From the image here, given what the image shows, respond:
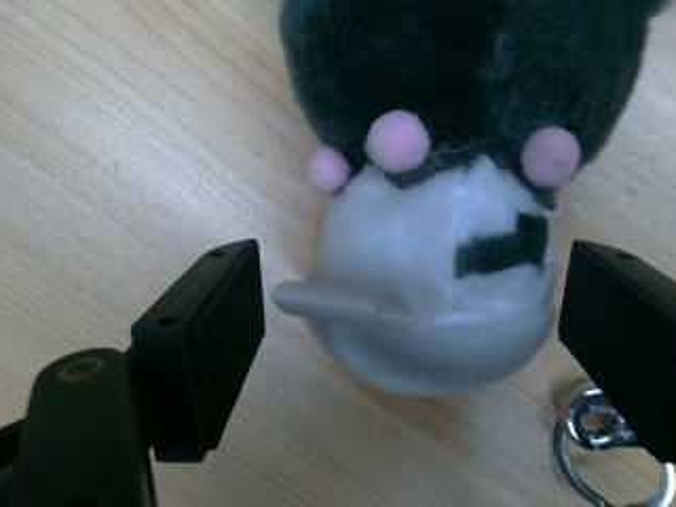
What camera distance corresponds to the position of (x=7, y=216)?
0.140 meters

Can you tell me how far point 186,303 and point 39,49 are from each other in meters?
0.104

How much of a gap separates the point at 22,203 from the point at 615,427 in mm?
180

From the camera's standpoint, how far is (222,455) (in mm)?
144

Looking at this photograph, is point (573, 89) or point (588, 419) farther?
point (588, 419)

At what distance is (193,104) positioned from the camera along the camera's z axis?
128mm

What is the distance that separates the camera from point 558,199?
0.119 meters

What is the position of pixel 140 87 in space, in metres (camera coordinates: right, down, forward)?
(-0.053, -0.045, 0.129)

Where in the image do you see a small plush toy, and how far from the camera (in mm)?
(444,199), 85 mm

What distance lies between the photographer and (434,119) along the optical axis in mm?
84

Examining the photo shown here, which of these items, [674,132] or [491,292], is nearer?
[491,292]

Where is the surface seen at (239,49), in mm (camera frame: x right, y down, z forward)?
(-26, -54, 124)

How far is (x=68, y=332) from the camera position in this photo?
5.67 inches

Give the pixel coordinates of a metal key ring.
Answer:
[594,442]

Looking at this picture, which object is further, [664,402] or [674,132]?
[674,132]

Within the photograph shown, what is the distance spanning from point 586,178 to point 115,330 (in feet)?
0.463

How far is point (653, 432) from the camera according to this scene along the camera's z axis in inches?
2.65

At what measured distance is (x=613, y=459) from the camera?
128 millimetres

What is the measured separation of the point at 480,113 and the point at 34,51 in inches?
4.83
